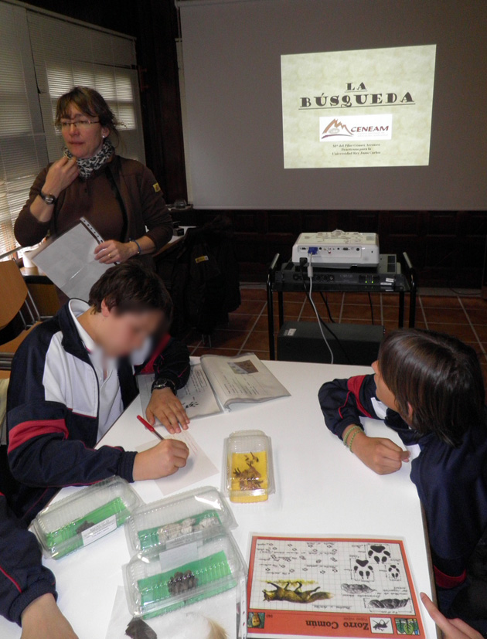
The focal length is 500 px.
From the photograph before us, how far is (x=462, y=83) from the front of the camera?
288 cm

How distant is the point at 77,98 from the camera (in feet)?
5.55

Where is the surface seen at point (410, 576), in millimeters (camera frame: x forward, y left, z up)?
(782, -264, -406)

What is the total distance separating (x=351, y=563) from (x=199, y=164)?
119 inches

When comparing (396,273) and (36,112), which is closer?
(396,273)

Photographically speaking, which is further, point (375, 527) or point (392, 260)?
point (392, 260)

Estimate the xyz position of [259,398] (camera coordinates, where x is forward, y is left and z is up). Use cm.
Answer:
(131, -4, -21)

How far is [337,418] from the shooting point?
117 cm

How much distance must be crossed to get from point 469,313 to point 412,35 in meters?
1.95

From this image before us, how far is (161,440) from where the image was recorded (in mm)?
1135

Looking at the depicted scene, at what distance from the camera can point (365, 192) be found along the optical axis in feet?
10.8

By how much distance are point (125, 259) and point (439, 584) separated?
139 cm

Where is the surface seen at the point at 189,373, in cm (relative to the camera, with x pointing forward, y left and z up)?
(147, 16, -16)

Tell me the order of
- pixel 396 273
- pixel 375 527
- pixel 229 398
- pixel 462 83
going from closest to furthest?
pixel 375 527 → pixel 229 398 → pixel 396 273 → pixel 462 83

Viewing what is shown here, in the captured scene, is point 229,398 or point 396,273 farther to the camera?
point 396,273

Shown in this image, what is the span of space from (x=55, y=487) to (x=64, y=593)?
0.35 metres

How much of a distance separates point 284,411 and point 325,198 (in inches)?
94.4

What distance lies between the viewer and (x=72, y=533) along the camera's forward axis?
0.87 m

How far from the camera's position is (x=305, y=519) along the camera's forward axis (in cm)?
91

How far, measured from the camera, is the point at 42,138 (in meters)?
3.41

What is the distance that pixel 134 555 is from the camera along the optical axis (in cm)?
81

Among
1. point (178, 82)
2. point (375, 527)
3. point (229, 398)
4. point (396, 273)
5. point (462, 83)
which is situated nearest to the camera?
point (375, 527)

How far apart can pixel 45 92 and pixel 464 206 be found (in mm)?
2898
